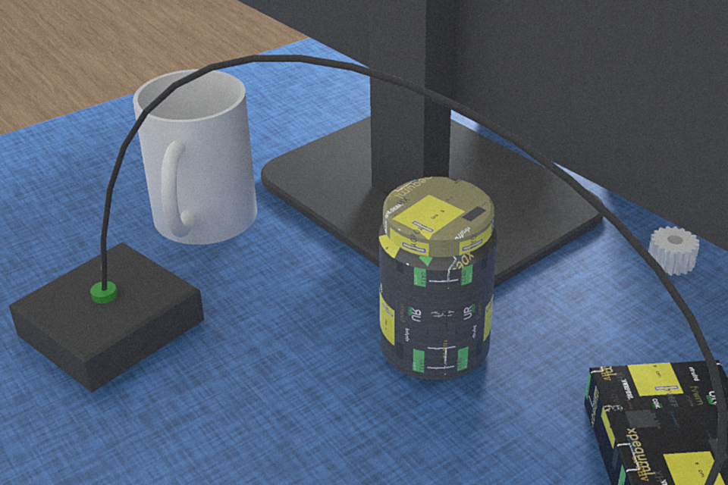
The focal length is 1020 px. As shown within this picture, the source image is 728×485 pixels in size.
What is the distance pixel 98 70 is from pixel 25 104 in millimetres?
234

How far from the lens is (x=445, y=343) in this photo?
22.77 inches

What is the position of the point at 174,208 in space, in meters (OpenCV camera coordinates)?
(-0.122, -0.022, 0.657)

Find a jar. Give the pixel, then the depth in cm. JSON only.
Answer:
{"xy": [437, 277], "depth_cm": 55.0}

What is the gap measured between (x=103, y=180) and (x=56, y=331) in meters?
0.211

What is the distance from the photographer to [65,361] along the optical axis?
603 millimetres

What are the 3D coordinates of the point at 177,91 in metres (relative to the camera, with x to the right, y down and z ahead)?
(-0.132, -0.107, 0.724)

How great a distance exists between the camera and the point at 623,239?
713 millimetres

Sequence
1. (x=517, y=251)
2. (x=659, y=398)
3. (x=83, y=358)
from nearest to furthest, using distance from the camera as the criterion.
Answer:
(x=659, y=398) → (x=83, y=358) → (x=517, y=251)

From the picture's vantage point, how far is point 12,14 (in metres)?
3.025

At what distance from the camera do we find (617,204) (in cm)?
74.8

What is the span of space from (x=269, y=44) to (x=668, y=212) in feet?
7.708

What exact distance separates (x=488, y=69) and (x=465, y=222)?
0.142 meters

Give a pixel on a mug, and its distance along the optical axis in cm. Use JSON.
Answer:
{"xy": [198, 158], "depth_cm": 67.7}

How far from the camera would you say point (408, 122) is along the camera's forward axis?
69.0 centimetres

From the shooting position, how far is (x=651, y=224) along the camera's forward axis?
2.384ft

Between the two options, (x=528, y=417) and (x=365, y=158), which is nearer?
(x=528, y=417)

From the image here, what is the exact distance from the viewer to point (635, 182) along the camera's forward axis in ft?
1.936

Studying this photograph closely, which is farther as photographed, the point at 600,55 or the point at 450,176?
the point at 450,176
